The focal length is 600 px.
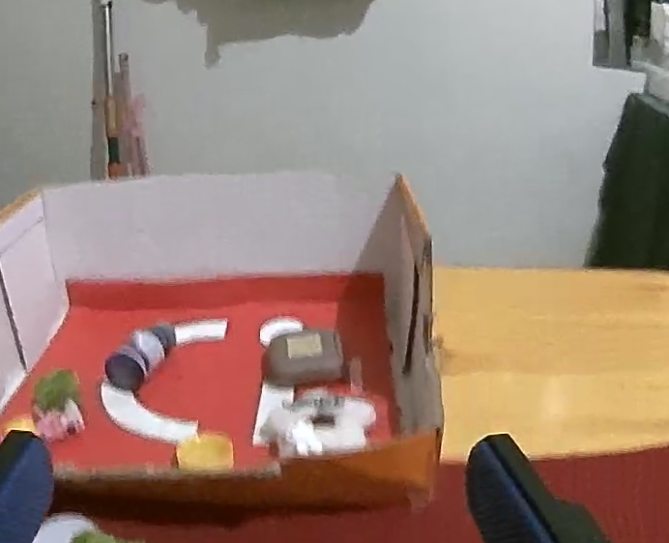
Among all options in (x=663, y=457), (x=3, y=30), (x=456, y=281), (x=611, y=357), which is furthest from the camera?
(x=3, y=30)

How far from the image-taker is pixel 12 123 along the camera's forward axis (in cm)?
129.8

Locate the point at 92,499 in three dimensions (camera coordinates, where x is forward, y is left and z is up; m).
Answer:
(0.278, 0.124, -0.119)

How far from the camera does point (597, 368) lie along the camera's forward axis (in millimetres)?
390

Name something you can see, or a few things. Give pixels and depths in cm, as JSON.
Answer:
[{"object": "open cardboard box", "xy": [338, 485], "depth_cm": 26.9}]

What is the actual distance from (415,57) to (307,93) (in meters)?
0.252

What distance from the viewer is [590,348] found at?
412 mm

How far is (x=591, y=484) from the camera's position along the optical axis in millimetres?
289

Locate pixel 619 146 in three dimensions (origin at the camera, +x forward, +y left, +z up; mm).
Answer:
(1255, -663, 289)

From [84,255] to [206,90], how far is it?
941 mm

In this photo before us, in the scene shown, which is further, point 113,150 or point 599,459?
point 113,150

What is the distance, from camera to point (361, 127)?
4.332 ft

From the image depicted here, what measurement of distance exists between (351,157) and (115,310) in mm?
967

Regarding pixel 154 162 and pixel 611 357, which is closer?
pixel 611 357

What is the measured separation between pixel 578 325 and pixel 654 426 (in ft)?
0.401

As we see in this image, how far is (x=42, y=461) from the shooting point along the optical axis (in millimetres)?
95

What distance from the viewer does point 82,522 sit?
0.841 ft

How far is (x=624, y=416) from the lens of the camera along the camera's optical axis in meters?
0.341
